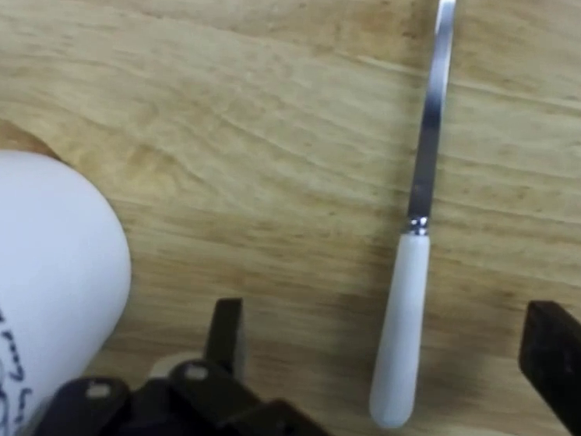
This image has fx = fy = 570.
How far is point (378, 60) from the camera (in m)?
0.155
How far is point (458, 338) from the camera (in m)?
0.174
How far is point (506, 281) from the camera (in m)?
0.168
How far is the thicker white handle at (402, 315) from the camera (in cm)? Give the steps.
Physical size ~ 5.8 cm
Endpoints: (388, 427), (413, 235)
Size in the image = sqrt((413 - 388)**2 + (427 - 235)**2) = 194 px
Depth = focal length * physical size / size in the image = 570 * 5.8 / 194 = 17.0 cm
